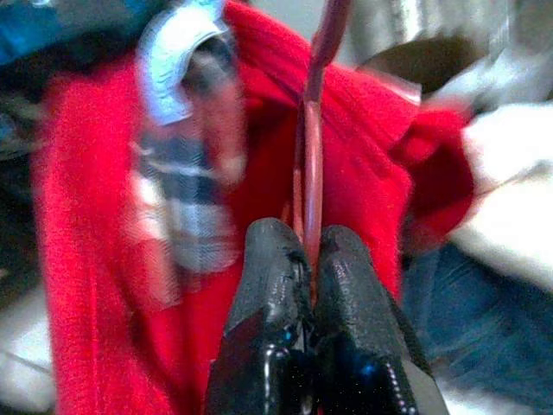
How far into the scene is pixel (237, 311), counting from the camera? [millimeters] It's roughly 64 millimeters from the lens.
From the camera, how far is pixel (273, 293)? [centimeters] Approximately 6.4 centimeters.
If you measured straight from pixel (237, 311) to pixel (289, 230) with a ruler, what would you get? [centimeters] About 2.7 centimeters.
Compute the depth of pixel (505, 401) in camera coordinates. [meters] The depth is 0.271 meters.
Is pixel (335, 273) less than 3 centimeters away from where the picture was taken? Nope
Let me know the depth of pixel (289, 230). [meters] Depth: 0.085 meters.
